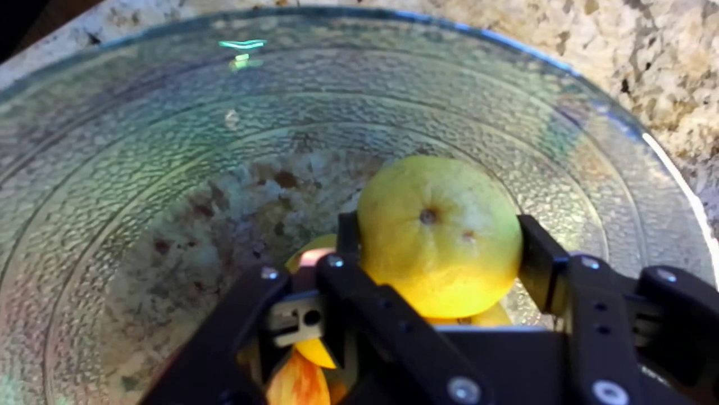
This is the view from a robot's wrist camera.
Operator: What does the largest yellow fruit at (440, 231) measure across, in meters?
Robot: Best guess: 0.057 meters.
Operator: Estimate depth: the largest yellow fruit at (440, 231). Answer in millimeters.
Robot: Estimated at 139 millimeters.
